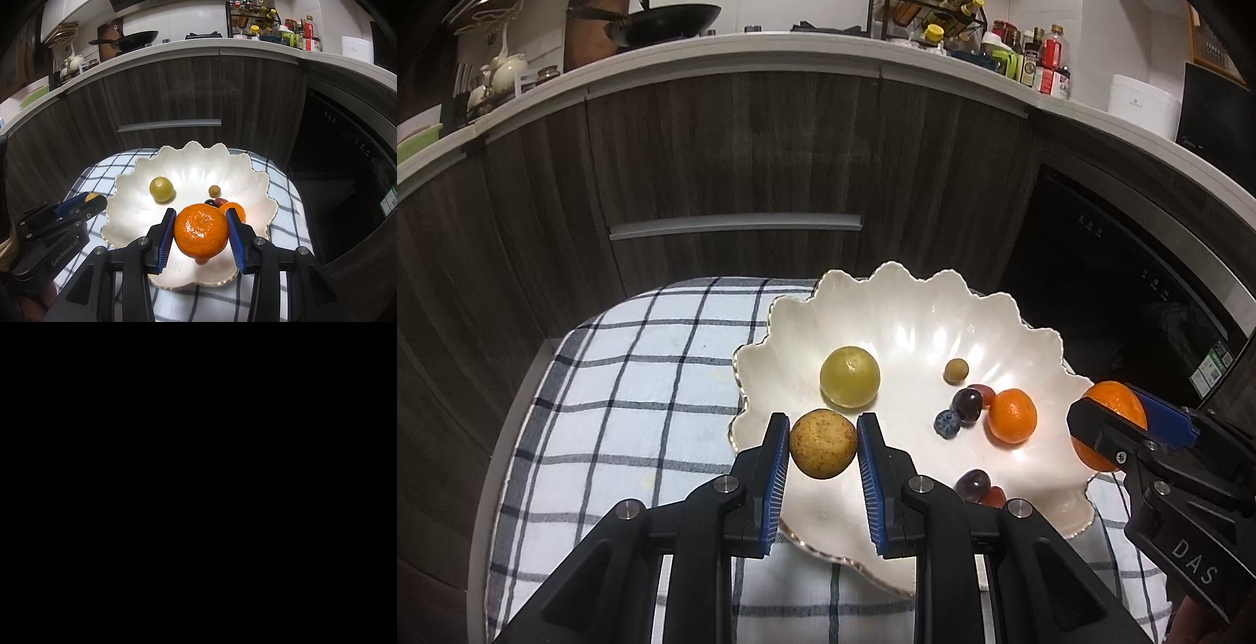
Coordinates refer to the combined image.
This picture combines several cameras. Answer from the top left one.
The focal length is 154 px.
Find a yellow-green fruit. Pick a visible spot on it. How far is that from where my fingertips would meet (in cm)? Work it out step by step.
Where the fingertips would meet: at (202, 213), depth ~ 12.9 cm
Yellow-green fruit: at (161, 188), depth ~ 27.4 cm
Ahead = object depth - fingertip depth = 27.4 - 12.9 = 14.5 cm
Right of the fingertips ~ -7.4 cm
Down from the fingertips ~ -0.4 cm
Straight-line distance = sqrt(ahead**2 + right**2 + down**2) = sqrt(14.5**2 + (-7.4)**2 + (-0.4)**2) = 16.3 cm
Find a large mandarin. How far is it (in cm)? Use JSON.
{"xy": [201, 233], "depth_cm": 9.2}
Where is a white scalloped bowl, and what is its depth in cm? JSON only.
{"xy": [129, 212], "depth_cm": 25.8}
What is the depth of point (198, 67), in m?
0.54
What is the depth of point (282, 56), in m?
0.44
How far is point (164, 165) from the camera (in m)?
0.33
